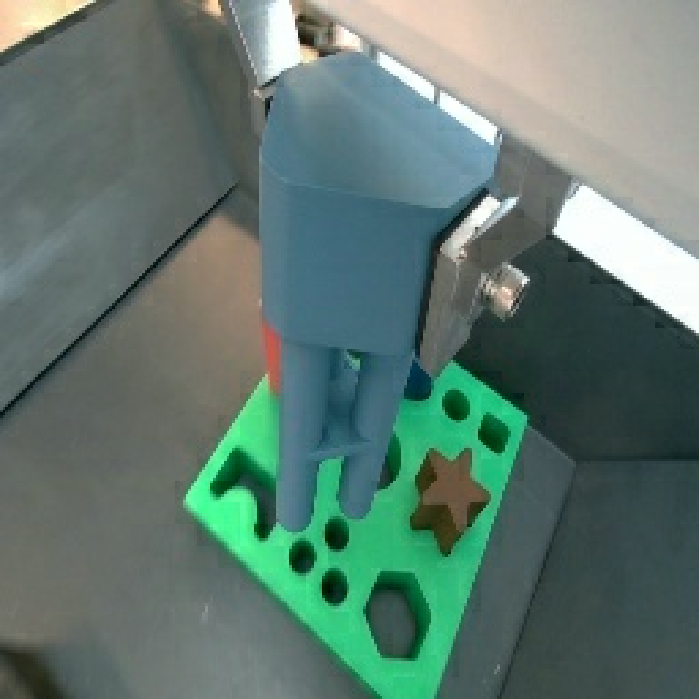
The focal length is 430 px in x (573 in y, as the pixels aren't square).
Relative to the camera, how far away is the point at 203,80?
1.793ft

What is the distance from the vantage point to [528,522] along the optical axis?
42.1cm

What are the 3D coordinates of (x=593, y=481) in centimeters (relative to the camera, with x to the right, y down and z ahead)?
(25.2, 9.9, 42.2)

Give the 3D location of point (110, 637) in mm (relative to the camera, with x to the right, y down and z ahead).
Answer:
(-196, 184, 359)

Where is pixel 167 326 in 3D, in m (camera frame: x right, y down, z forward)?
(-0.200, -0.020, 0.490)

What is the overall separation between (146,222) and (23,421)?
20.9 centimetres

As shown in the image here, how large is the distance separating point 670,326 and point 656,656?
189 mm

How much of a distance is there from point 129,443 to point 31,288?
0.165 meters

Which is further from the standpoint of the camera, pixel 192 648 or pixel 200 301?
pixel 200 301

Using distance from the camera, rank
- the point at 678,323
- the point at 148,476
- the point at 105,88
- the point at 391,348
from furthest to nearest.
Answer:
the point at 105,88, the point at 148,476, the point at 678,323, the point at 391,348

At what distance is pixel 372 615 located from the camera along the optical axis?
14.73 inches

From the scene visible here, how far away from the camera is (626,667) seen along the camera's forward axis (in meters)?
0.312

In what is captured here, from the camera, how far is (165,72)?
0.528m

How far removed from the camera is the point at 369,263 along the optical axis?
122 millimetres

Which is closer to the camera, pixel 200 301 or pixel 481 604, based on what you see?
pixel 481 604

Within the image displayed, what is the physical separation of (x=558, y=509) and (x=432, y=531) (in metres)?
0.157

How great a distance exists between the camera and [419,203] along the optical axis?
11.1 centimetres

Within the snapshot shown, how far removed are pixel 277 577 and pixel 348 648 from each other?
0.068 metres

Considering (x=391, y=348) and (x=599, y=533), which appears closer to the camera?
(x=391, y=348)

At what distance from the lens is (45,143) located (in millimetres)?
454

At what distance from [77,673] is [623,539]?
0.470 meters

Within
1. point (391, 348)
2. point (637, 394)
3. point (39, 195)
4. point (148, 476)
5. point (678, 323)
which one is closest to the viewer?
point (391, 348)

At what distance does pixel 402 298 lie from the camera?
128mm
